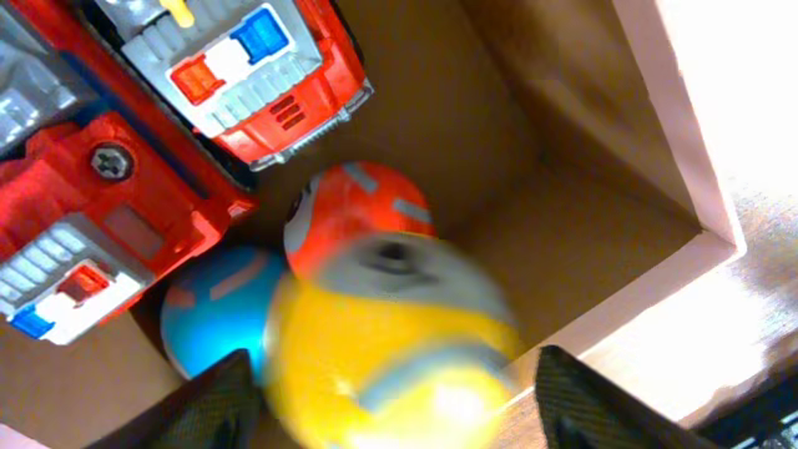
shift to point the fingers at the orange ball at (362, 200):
0.5 in left, then 0.8 in up
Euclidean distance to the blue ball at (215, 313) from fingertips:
3.2 in
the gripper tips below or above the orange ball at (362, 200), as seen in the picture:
below
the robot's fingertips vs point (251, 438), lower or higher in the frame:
higher
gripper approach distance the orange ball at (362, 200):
2.2 in
